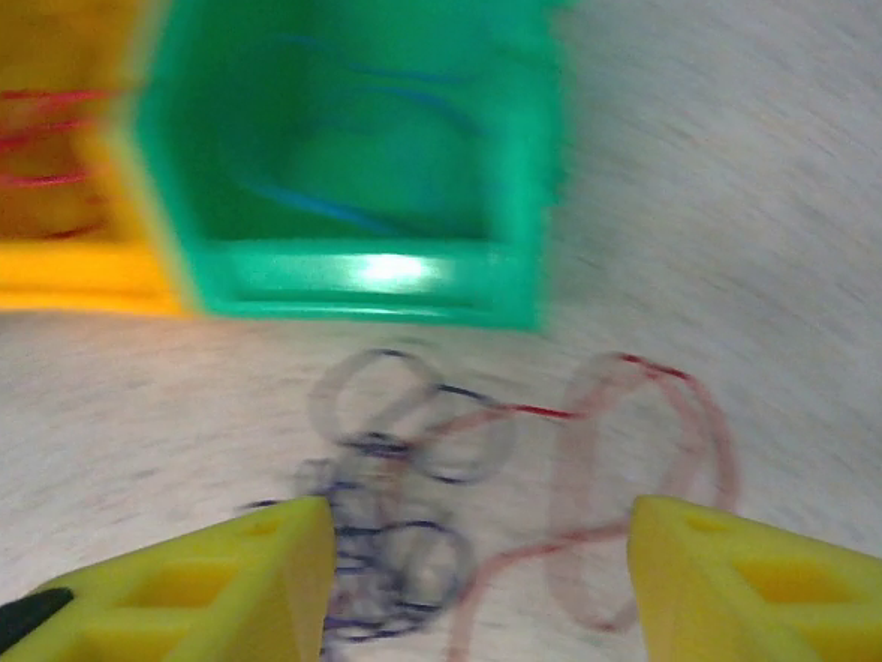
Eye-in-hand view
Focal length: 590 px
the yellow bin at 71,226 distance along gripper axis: 0.18 meters
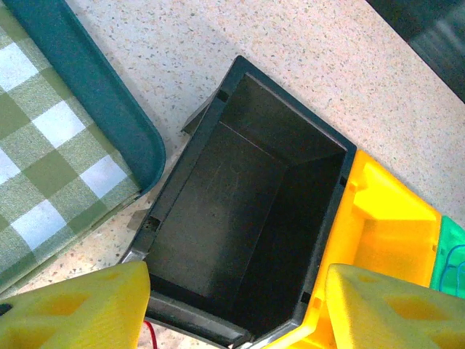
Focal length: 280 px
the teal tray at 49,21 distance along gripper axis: 0.17 meters
